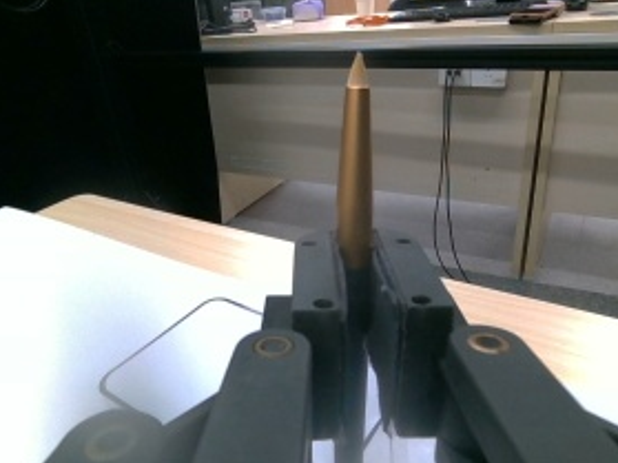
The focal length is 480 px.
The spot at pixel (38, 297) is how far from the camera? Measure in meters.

approx. 0.4 m

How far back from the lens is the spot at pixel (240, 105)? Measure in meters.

approx. 1.7 m

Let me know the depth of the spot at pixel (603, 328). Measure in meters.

approx. 0.3 m

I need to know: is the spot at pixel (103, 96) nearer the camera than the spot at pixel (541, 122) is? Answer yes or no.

no

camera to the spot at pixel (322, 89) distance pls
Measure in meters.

approx. 1.5 m

